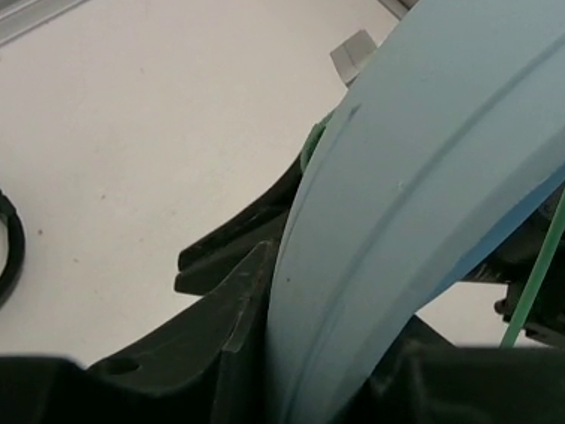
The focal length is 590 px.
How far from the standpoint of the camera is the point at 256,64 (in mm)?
726

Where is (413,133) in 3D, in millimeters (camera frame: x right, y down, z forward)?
(16, -10, 72)

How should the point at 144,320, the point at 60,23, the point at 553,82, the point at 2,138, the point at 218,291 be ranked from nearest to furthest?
1. the point at 553,82
2. the point at 218,291
3. the point at 144,320
4. the point at 2,138
5. the point at 60,23

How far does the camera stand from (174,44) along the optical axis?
0.72 m

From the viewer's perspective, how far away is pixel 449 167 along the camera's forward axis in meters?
0.07

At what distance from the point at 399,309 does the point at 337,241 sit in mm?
14

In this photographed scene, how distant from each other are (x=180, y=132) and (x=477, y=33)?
624 millimetres

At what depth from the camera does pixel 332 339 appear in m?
0.08

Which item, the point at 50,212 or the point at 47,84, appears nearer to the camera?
the point at 50,212

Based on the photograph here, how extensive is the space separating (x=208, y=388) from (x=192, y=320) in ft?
0.11

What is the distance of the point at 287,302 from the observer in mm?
90

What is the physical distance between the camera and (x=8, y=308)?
22.73 inches

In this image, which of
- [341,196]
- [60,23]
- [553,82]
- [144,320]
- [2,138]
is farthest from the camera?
[60,23]

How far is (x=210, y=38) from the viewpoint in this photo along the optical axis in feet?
2.39

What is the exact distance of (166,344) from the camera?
3.38 inches

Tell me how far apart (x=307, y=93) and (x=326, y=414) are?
67.3cm

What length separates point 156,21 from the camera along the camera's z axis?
724mm

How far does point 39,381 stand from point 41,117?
67.6 cm

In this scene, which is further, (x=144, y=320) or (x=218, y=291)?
(x=144, y=320)

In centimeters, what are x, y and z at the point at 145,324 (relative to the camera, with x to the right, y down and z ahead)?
(-13.4, 11.1, 59.2)

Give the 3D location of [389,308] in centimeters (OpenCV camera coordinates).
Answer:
(1.3, 1.1, 6.9)

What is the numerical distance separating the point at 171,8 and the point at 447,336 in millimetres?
518

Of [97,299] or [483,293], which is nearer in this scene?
[97,299]
